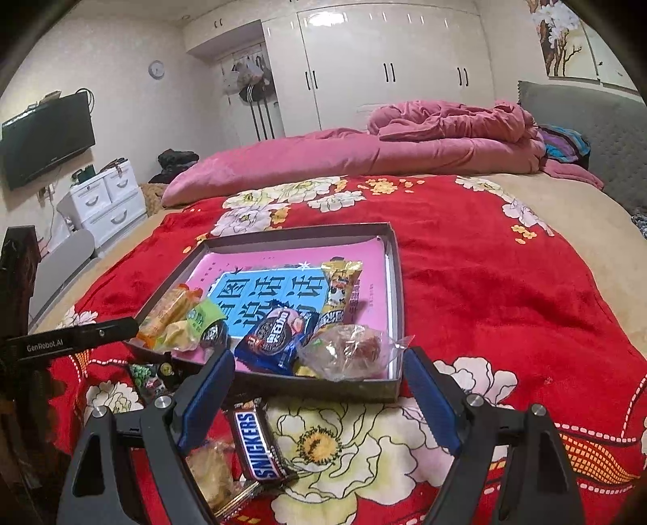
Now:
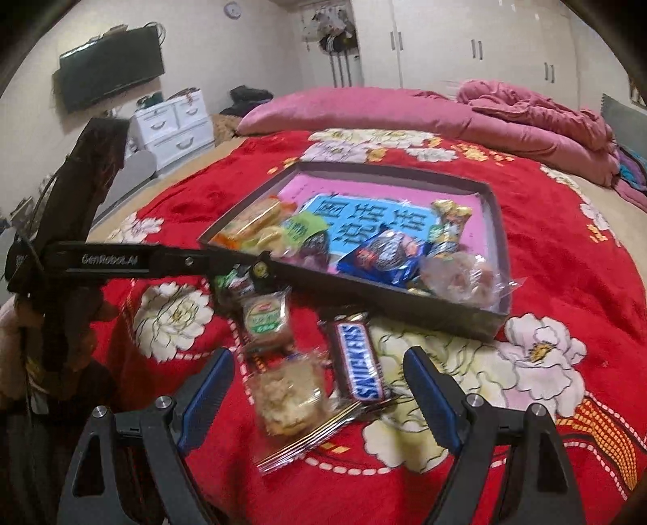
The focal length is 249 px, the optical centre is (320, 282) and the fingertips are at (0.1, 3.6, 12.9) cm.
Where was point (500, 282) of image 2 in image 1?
[390, 344]
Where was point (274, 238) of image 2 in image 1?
[178, 333]
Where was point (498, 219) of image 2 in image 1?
[397, 263]
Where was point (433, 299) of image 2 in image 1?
[315, 380]
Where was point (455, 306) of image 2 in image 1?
[337, 383]
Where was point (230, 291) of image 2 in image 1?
[148, 390]
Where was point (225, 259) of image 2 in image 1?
[141, 358]
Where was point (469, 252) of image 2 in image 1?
[366, 309]
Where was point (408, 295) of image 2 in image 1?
[291, 379]
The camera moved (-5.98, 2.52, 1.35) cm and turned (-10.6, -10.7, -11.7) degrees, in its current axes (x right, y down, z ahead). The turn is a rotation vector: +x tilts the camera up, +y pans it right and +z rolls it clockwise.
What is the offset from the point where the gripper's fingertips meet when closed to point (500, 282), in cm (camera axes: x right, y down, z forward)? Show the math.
Same point in image 1: (390, 344)
Lens distortion: too large to triangulate
Estimated depth ≈ 14.4 cm
Right of the camera ≈ 12.8 cm
Down from the camera ≈ -0.1 cm
Offset = (right, down, depth) - fingertips = (12.8, -0.1, 14.4) - (0.1, 3.6, 12.9) = (12.7, -3.7, 1.5) cm
Is that point where the fingertips would close? no
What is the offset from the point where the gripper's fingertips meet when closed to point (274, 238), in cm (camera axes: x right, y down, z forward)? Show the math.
Same point in image 1: (178, 333)
Lens distortion: too large to triangulate
Estimated depth ≈ 23.2 cm
Right of the camera ≈ -4.4 cm
Down from the camera ≈ -4.2 cm
Offset = (right, down, depth) - fingertips = (-4.4, -4.2, 23.2) - (0.1, 3.6, 12.9) = (-4.5, -7.8, 10.3) cm
Is that point where the fingertips would close? no
